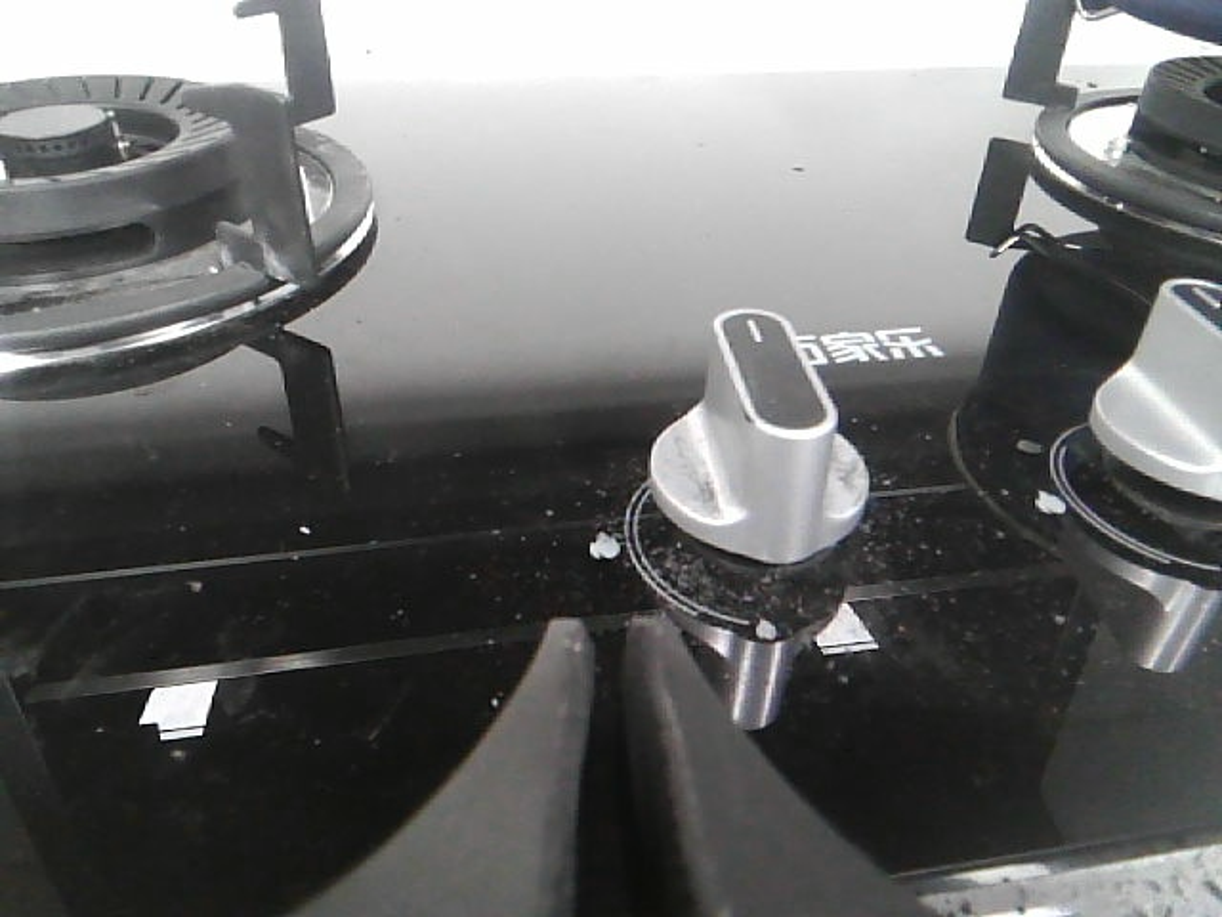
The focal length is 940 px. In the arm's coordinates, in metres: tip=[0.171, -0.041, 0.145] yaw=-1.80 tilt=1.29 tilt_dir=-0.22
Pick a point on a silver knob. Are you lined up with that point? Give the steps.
Silver knob: at (766, 444)
Spot straight below the gripper: (605, 851)
Error right in the image ≈ 0.027 m
Error up in the image ≈ 0.053 m
Image right, in the arm's axes = (cos(yaw), sin(yaw)) = (cos(-1.80), sin(-1.80)) = (-0.227, -0.974)
Image up, in the arm's axes = (-sin(yaw), cos(yaw)) = (0.974, -0.227)
Move = error right × image right + error up × image up = 0.027 × (-0.227, -0.974) + 0.053 × (0.974, -0.227) = (0.045, -0.038) m
New position = tip + move = (0.171, -0.041) + (0.045, -0.038) = (0.216, -0.079) m
Distance to move = √(0.045² + (-0.038)²) = 0.059 m
Lined up (within 0.02 m)? 0.059 ≥ 0.02, so no
